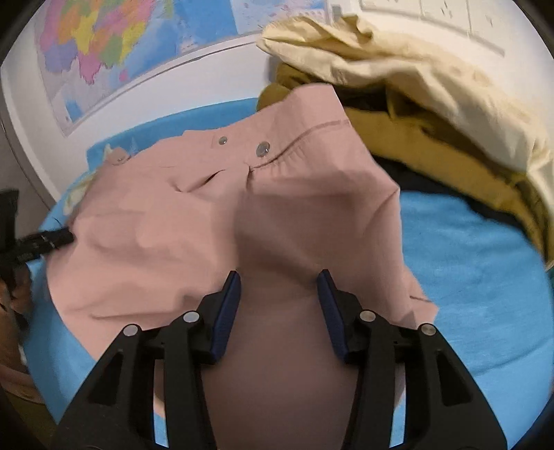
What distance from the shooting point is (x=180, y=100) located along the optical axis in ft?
1.104

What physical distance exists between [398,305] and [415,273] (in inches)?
1.52

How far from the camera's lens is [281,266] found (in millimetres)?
120

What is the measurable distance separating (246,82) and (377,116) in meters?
0.251

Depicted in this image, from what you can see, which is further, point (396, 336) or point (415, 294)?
point (415, 294)

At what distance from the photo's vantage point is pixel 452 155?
0.421 ft

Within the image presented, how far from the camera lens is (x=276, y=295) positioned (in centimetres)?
11.2

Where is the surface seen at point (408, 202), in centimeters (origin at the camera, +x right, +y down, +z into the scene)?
(10.4, -1.8, 15.0)

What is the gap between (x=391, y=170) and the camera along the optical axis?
0.533ft

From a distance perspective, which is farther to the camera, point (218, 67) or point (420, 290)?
point (218, 67)

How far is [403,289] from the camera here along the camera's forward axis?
0.284ft

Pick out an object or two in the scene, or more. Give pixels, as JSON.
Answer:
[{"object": "coloured map", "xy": [104, 45]}]

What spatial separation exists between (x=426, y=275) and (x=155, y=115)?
0.522m

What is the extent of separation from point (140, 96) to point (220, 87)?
0.206 metres

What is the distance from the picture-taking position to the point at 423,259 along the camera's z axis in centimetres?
11.5

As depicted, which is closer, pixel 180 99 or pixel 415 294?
pixel 415 294

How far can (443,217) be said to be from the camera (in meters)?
0.133

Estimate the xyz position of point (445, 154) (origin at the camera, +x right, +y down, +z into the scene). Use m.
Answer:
(0.138, -0.058, 0.130)
